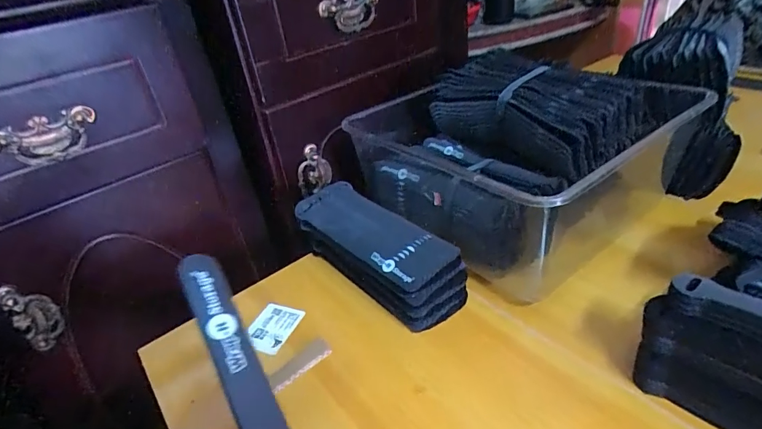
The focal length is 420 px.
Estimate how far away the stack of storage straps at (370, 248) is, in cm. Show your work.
Edge pixels: (315, 192), (460, 309)
True span ≈ 21.1 cm
Span in pixels = √((460 - 315)² + (309 - 192)²) = 186 px
Distance = focal length · true span / span in pixels = 420 · 21.1 / 186 = 47.6 cm
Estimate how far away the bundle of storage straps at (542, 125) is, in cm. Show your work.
Edge pixels: (440, 81), (653, 131)
True span ≈ 26.4 cm
Span in pixels = √((653 - 440)² + (131 - 81)²) = 219 px
Distance = focal length · true span / span in pixels = 420 · 26.4 / 219 = 50.6 cm
